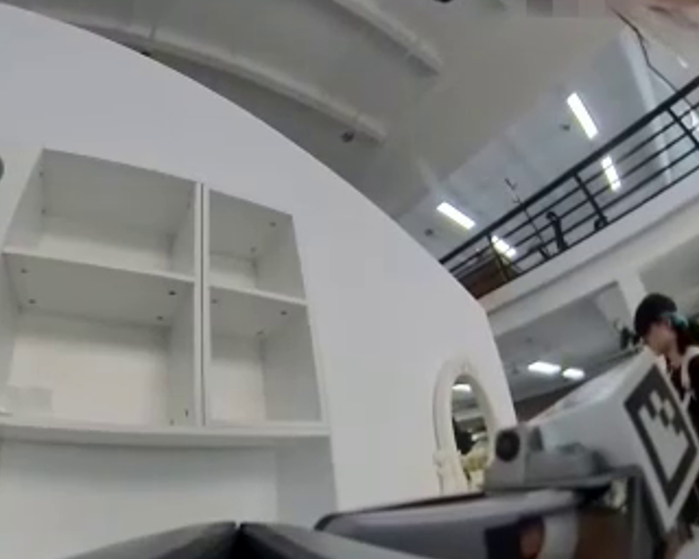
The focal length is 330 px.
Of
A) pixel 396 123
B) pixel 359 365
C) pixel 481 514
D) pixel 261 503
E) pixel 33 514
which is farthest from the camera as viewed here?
pixel 396 123

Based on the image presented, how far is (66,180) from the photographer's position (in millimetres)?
635

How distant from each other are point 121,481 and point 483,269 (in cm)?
490.1

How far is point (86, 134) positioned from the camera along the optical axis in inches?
36.41

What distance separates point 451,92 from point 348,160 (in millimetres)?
1847

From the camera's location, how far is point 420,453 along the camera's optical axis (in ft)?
4.031

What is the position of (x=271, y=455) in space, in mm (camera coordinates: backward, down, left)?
(-790, 472, 187)

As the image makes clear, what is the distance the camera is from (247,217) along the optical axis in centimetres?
93.8

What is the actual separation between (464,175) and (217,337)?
540.8 cm

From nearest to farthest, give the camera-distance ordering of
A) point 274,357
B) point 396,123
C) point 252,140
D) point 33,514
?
point 33,514 < point 274,357 < point 252,140 < point 396,123

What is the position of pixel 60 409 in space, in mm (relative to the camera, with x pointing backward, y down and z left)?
(-486, 264, 614)

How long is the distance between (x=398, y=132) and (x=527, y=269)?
265.2cm

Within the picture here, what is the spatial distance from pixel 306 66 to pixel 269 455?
196.85 inches

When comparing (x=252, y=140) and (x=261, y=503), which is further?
(x=252, y=140)

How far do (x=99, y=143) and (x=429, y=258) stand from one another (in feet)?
6.030

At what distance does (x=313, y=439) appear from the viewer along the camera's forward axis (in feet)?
2.263

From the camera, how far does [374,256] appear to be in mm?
1692

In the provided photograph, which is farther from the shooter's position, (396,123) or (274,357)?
(396,123)

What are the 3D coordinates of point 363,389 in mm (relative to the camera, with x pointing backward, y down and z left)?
(-1162, 386, -63)

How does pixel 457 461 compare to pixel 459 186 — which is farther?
pixel 459 186

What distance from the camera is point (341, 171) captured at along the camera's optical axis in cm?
566.6

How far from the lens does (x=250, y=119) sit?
66.80 inches

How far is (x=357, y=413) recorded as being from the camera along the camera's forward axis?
1083 millimetres
